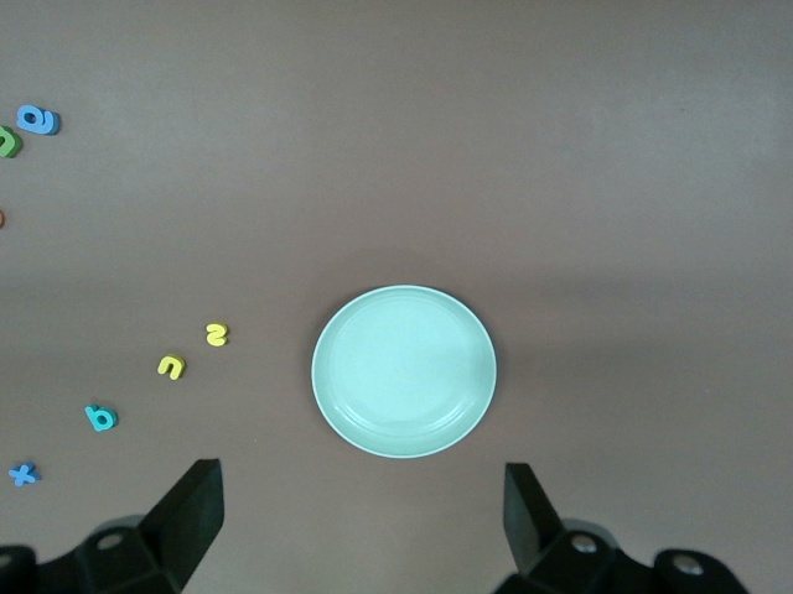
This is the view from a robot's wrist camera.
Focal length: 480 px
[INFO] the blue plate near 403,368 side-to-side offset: Right by 2 cm
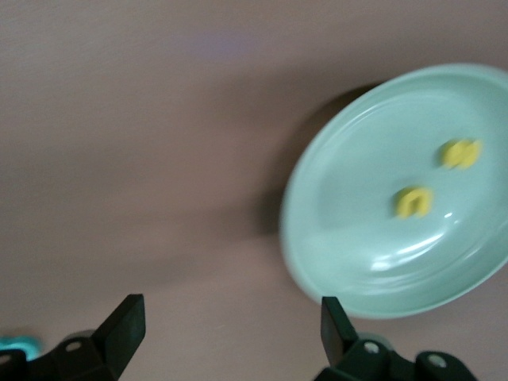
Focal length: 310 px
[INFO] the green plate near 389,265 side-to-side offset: Right by 13 cm
